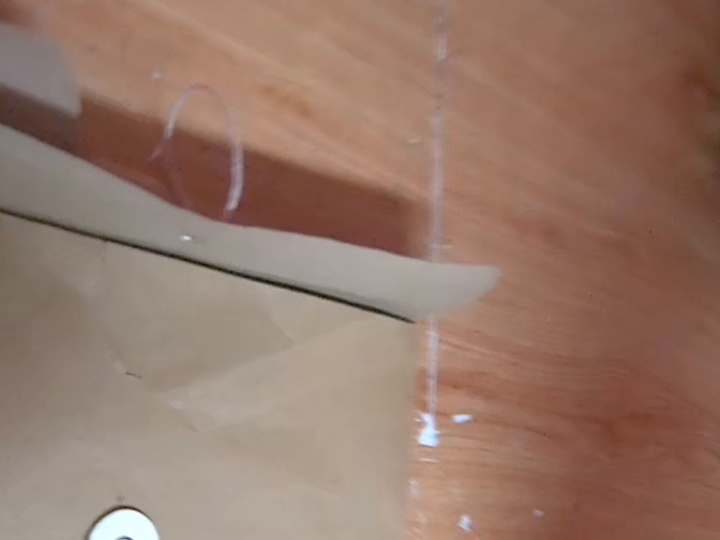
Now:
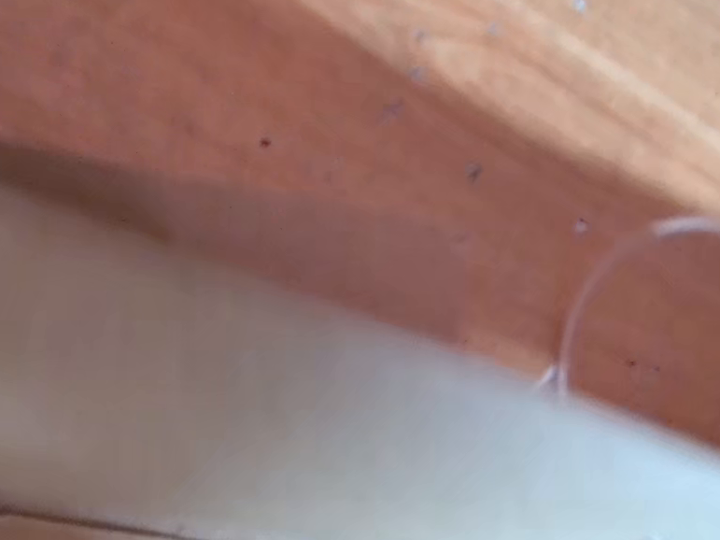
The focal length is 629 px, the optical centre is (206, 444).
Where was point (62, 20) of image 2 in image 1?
out of view
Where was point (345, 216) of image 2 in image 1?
[27, 64]
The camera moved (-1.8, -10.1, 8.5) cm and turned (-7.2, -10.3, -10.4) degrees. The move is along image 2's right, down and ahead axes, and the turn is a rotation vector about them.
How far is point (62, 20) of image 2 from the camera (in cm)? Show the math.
Same point in image 1: out of view, so can't triangulate
Depth: about 7.3 cm
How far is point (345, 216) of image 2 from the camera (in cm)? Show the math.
Same point in image 1: (27, 64)
Lens distortion: small, but non-square pixels can throw off triangulation
Depth: about 8.8 cm
